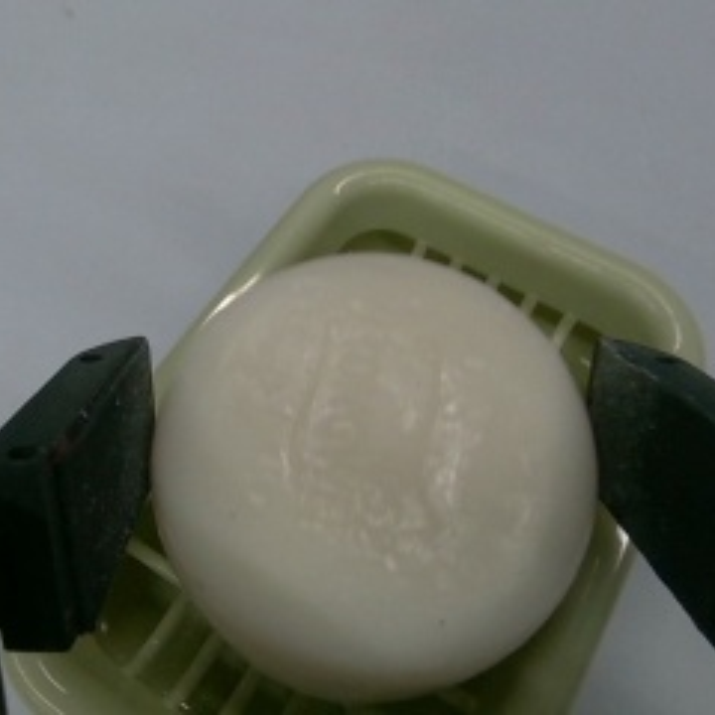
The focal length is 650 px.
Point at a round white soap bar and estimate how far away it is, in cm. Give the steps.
Location: (373, 460)
Edge pixels: (273, 275), (473, 674)
Size in pixels = √((473 − 273)² + (674 − 275)²) = 446 px
Real size ≈ 5.5 cm
Depth = focal length × real size / size in pixels = 650 × 5.5 / 446 = 8.0 cm
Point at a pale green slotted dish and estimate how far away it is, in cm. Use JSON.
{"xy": [156, 662], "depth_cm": 11.1}
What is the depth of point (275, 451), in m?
0.08
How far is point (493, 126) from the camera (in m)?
0.19
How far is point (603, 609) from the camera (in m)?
0.10
